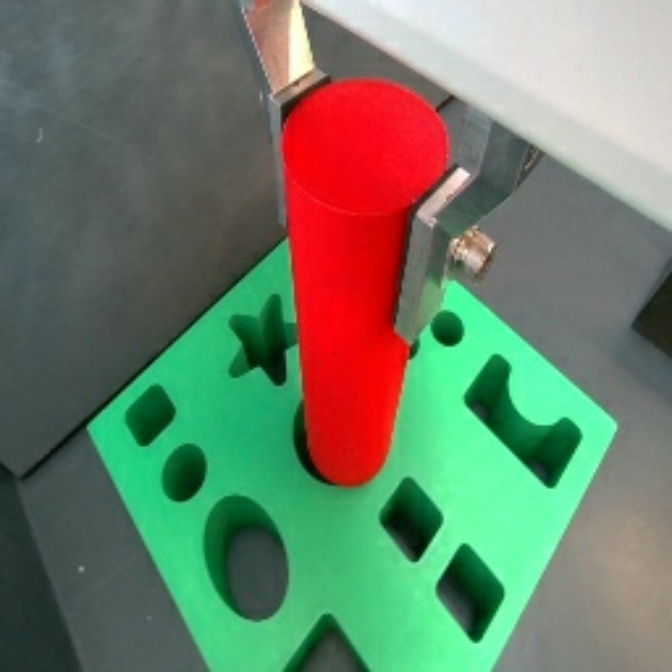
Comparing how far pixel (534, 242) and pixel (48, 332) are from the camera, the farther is pixel (534, 242).
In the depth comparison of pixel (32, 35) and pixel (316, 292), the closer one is pixel (316, 292).
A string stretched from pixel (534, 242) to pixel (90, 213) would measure 364 millimetres.
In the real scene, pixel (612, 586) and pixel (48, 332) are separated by 390 millimetres, point to point.
